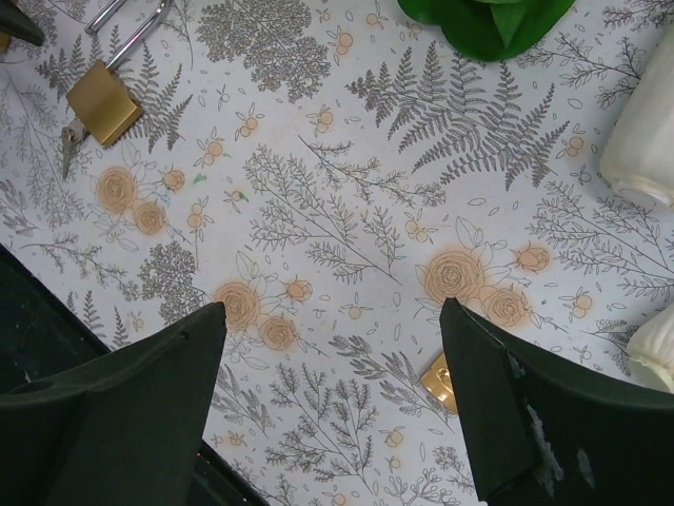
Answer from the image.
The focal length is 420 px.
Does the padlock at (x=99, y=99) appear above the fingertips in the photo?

yes

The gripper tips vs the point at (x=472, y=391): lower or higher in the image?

higher

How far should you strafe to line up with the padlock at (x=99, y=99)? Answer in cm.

left 19.5 centimetres

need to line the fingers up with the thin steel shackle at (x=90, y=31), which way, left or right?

left

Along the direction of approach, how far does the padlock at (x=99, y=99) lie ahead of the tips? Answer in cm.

23.3 centimetres

